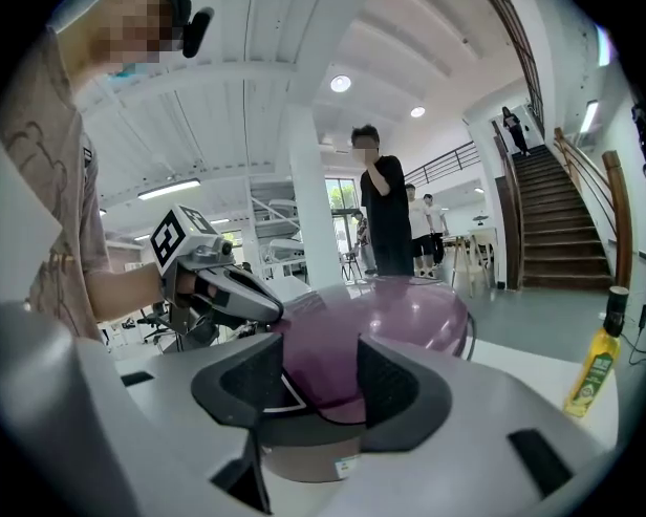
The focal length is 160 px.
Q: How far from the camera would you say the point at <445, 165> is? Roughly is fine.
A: roughly 4.6 metres
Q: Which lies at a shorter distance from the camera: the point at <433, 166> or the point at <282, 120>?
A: the point at <282, 120>
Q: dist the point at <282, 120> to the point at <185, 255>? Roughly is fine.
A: roughly 2.3 metres
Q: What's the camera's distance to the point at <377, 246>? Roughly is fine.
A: roughly 1.2 metres
